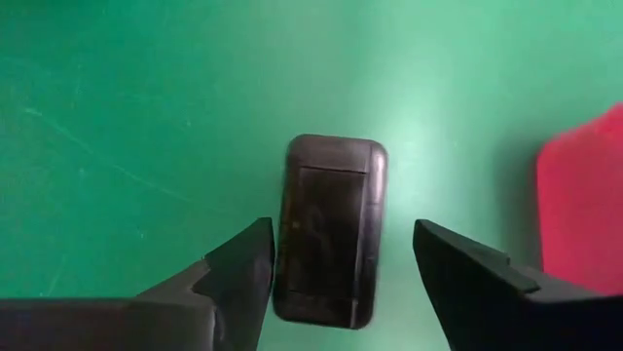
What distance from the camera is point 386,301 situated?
0.572 feet

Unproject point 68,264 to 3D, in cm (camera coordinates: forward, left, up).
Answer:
(18.3, 14.5, -5.1)

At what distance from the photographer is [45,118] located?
18.9 cm

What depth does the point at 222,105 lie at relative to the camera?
18.5 centimetres

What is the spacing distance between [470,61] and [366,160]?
0.129 m

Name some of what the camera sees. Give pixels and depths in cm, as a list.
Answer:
- dark grey box [330,229]: 9.3 cm

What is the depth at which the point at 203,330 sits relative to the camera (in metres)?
0.055

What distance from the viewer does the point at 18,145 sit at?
7.44 inches

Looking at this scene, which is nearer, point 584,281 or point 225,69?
point 584,281

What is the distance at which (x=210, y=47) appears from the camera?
18.7 centimetres

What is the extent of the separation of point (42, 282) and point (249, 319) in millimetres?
179

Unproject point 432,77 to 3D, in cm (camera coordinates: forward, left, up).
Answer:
(18.0, -6.7, 5.7)

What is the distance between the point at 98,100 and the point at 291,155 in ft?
0.521

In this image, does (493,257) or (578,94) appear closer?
(493,257)

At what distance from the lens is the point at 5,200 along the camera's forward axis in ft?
0.614

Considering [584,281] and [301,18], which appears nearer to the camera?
[584,281]

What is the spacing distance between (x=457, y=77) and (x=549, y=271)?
116 mm

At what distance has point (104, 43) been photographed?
7.49 inches
